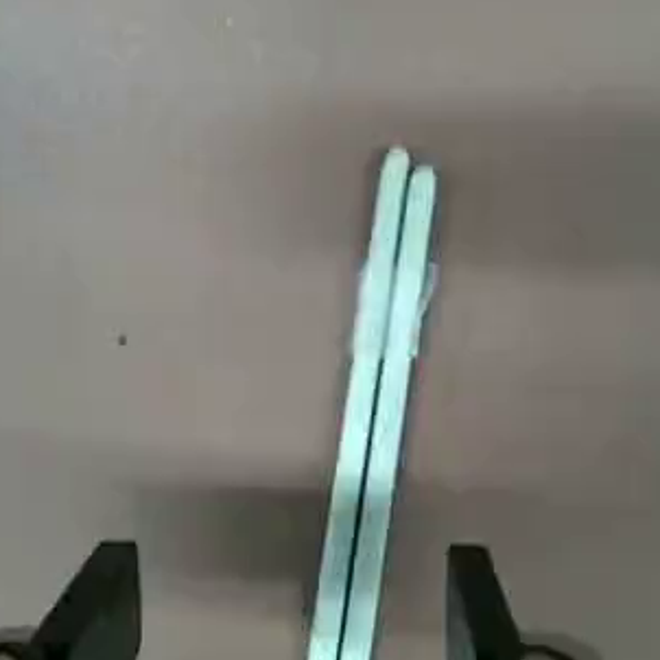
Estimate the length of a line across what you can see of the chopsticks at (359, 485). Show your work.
Real size ≈ 1.4 cm
Opposite edges: (330, 481), (395, 491)
Size in pixels = √((395 - 330)² + (491 - 481)²) = 66 px
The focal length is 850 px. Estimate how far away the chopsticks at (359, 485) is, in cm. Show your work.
Distance = focal length · real size / size in pixels = 850 · 1.4 / 66 = 18.0 cm
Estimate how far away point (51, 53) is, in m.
0.167
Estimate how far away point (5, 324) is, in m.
0.180
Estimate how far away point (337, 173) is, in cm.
16.8
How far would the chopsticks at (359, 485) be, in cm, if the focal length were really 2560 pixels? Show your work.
Distance = focal length · real size / size in pixels = 2560 · 1.4 / 66 = 54.3 cm
